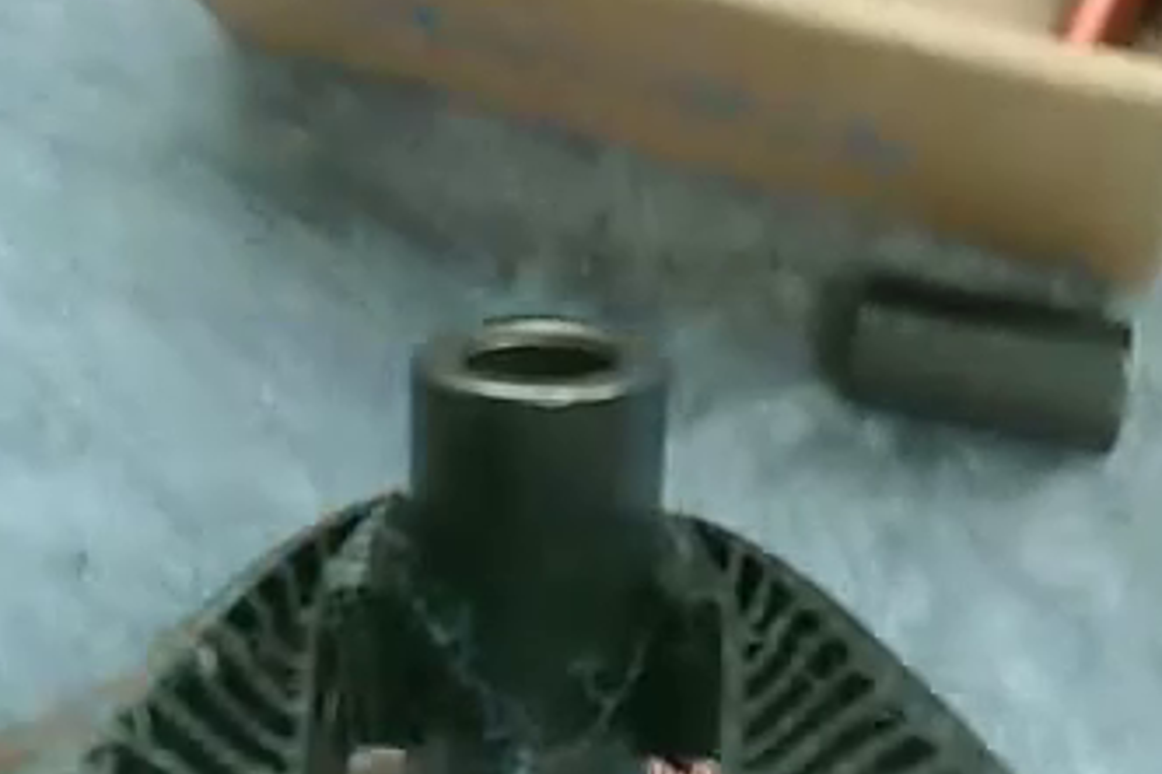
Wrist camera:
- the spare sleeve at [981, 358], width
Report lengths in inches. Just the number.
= 0.7
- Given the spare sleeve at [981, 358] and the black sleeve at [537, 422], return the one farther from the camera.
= spare sleeve
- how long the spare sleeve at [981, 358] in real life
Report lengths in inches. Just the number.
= 1.7
